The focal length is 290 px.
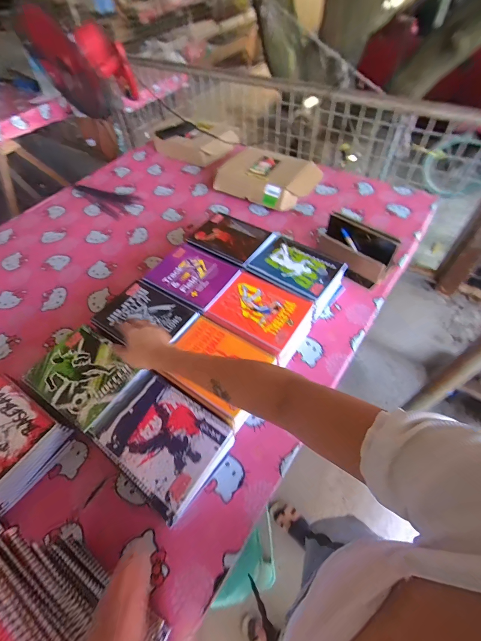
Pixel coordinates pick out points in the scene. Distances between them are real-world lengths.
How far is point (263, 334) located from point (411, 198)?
814mm

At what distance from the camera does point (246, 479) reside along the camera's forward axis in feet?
1.811

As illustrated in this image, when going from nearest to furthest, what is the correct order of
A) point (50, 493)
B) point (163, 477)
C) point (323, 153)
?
point (163, 477) → point (50, 493) → point (323, 153)

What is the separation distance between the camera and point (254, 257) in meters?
0.758

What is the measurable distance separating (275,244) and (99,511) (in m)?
0.714

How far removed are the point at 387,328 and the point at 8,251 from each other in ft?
5.657

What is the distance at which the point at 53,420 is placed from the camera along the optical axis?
1.833 ft

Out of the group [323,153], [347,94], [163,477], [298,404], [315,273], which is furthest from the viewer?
[323,153]

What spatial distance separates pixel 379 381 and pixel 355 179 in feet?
3.394

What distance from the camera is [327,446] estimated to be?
324 mm

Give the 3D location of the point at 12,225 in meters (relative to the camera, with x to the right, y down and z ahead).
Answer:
(-0.833, -0.347, 1.079)

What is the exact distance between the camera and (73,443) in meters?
0.607

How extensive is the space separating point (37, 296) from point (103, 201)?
0.490m

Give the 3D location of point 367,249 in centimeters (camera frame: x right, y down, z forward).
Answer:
(34.1, -19.1, 79.4)

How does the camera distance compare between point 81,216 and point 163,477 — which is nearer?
point 163,477

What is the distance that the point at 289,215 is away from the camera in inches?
39.22

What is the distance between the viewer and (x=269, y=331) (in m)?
0.640

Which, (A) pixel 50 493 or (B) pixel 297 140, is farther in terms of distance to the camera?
(B) pixel 297 140

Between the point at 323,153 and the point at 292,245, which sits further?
the point at 323,153

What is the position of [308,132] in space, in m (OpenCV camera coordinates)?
(0.281, -0.773, 1.208)

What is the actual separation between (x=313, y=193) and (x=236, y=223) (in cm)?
42.9

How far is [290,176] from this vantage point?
3.776ft

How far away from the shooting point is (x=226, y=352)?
0.621m
